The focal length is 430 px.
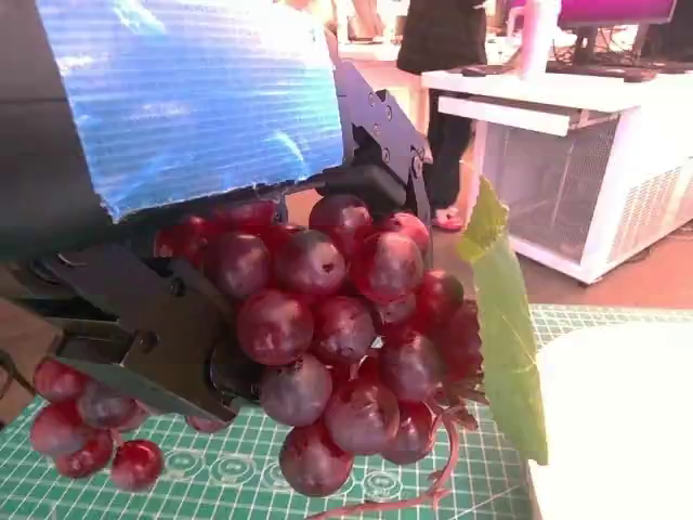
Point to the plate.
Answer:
[618, 432]

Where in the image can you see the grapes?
(336, 326)

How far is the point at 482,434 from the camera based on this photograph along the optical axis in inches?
10.04

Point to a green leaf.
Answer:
(499, 326)

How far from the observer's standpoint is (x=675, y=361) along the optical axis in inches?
10.15

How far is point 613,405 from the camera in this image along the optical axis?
25.0cm

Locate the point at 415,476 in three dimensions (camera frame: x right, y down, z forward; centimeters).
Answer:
(4.0, 12.1, 24.0)

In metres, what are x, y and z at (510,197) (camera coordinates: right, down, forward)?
(0.643, -0.253, 1.646)

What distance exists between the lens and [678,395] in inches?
9.99

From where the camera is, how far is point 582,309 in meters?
0.373

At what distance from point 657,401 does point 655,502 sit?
6.2cm

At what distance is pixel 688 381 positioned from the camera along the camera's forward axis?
0.839 ft

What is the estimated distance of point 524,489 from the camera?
8.86 inches

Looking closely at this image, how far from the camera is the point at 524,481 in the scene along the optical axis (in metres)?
0.229
